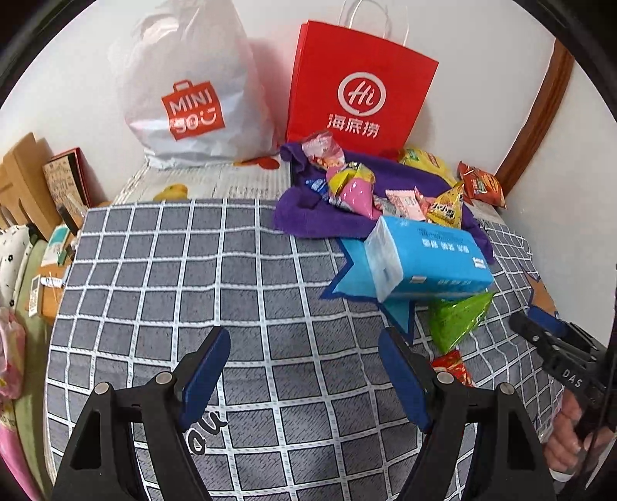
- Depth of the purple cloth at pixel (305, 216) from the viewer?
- Around 10.2 inches
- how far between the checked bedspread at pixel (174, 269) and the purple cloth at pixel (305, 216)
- Around 6.1 inches
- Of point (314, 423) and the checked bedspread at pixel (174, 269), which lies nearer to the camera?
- Point (314, 423)
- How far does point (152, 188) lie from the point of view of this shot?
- Around 12.0 inches
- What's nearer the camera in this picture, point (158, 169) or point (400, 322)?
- Point (400, 322)
